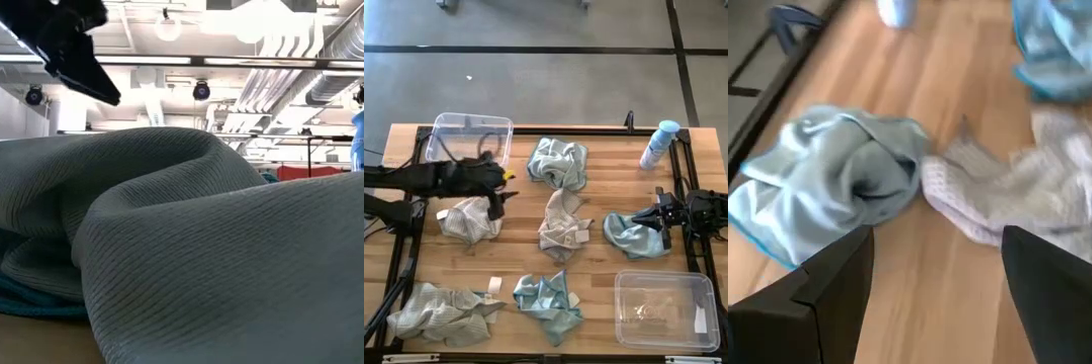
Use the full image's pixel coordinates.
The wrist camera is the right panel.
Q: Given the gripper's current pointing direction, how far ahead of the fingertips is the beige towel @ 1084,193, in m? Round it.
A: Approximately 0.15 m
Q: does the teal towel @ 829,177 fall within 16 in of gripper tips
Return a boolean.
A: True
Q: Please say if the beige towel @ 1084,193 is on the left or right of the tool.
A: Right
